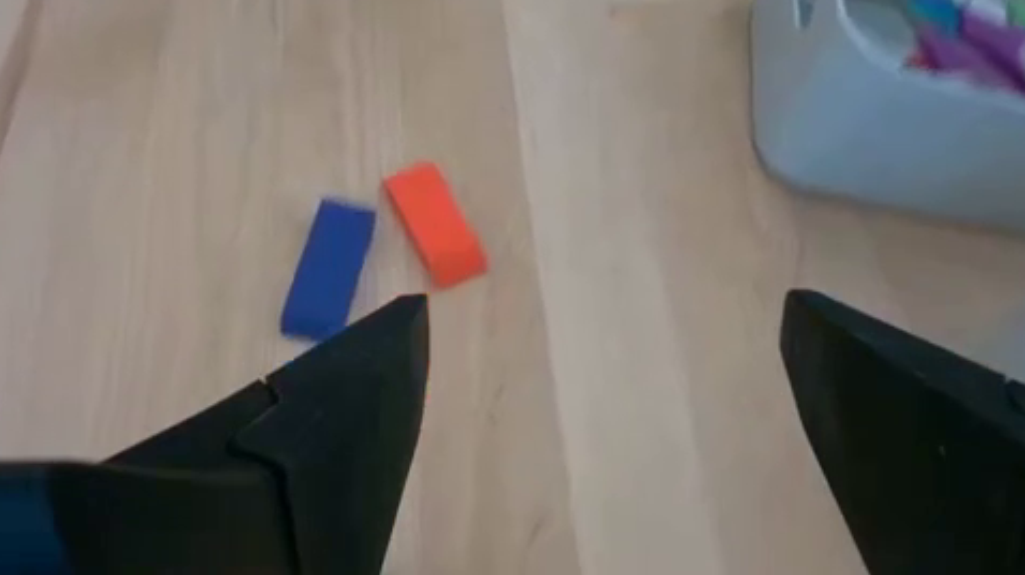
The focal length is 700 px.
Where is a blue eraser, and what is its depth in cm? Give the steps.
Location: (346, 222)
Edge pixels: (308, 338), (348, 205)
Apparent size = √((348 − 308)² + (338 − 205)²) = 139 px
Real size ≈ 4.8 cm
Depth = focal length × real size ÷ apparent size = 700 × 4.8 ÷ 139 = 24.2 cm
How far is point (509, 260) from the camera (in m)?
0.254
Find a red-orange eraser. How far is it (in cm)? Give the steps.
Location: (444, 241)
Edge pixels: (408, 170), (465, 278)
Apparent size = √((465 − 408)² + (278 − 170)²) = 122 px
Real size ≈ 4.6 cm
Depth = focal length × real size ÷ apparent size = 700 × 4.6 ÷ 122 = 26.4 cm
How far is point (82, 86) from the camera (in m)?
0.259
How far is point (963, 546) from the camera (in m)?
0.067
